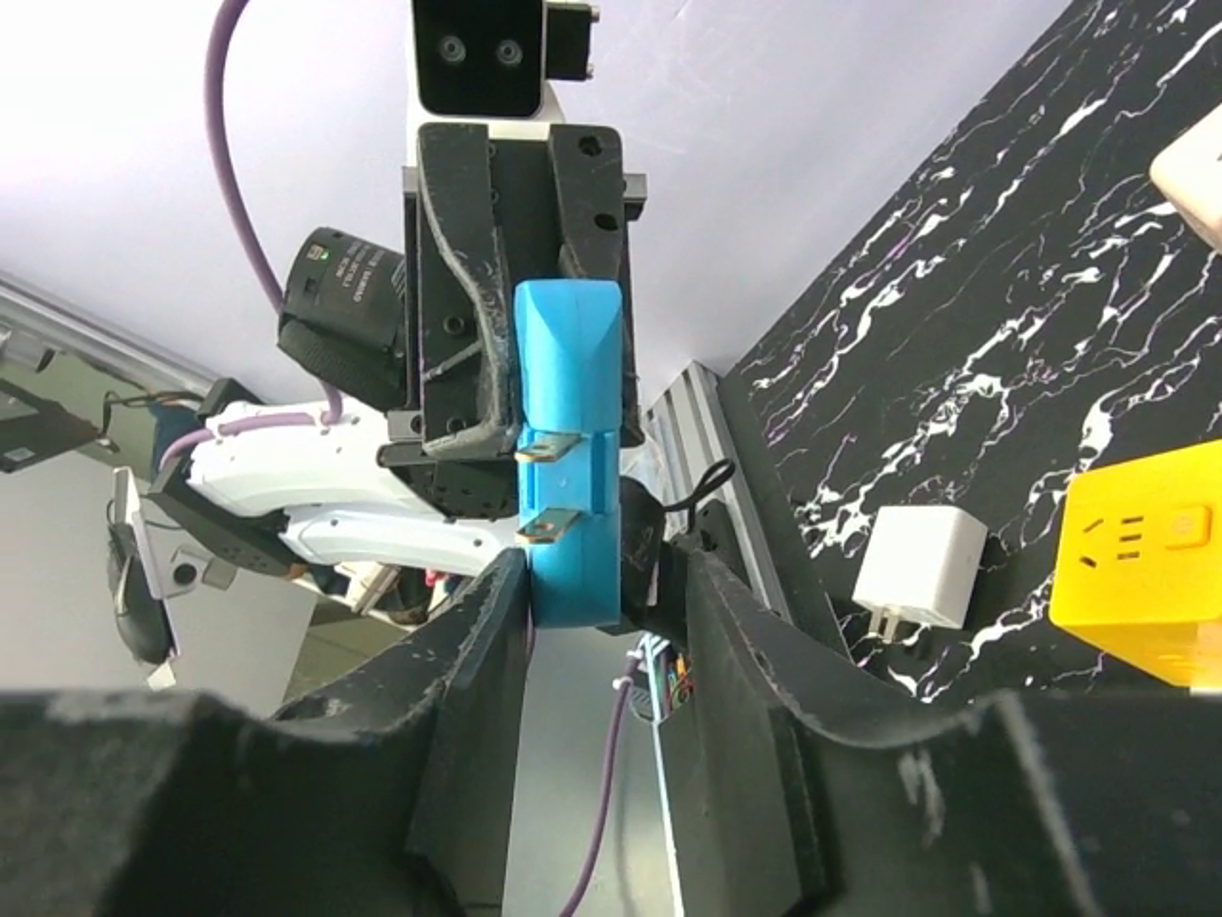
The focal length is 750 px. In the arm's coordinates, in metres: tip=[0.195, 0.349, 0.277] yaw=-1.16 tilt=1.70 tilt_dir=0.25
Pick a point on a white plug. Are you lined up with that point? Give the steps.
White plug: at (923, 553)
Where the gripper would land, going straight down: right of the image
Offset right in the image: about -0.029 m
Offset up in the image: about 0.168 m
Image right, in the arm's axes = (cos(yaw), sin(yaw)) = (cos(-1.16), sin(-1.16)) = (0.399, -0.917)
Image up, in the arm's axes = (-sin(yaw), cos(yaw)) = (0.917, 0.399)
Move = offset right * image right + offset up * image up = -0.029 * (0.399, -0.917) + 0.168 * (0.917, 0.399) = (0.142, 0.094) m
Goal = tip + move = (0.195, 0.349) + (0.142, 0.094) = (0.337, 0.443) m
Distance to move = sqrt(0.142^2 + 0.094^2) = 0.170 m
Lined up (within 0.02 m)? 0.170 >= 0.02, so no
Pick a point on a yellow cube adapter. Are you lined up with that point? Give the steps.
Yellow cube adapter: at (1138, 554)
Where the gripper would land, going straight down: right of the image
Offset right in the image: about 0.057 m (as if seen from straight overhead; perspective puts the point's pixel left of the landing spot)
Offset up in the image: about 0.061 m
Image right, in the arm's axes = (cos(yaw), sin(yaw)) = (cos(-1.16), sin(-1.16)) = (0.399, -0.917)
Image up, in the arm's axes = (-sin(yaw), cos(yaw)) = (0.917, 0.399)
Move = offset right * image right + offset up * image up = 0.057 * (0.399, -0.917) + 0.061 * (0.917, 0.399) = (0.079, -0.028) m
Goal = tip + move = (0.195, 0.349) + (0.079, -0.028) = (0.274, 0.321) m
Distance to move = sqrt(0.079^2 + (-0.028)^2) = 0.084 m
Lined up (within 0.02 m)? 0.084 >= 0.02, so no
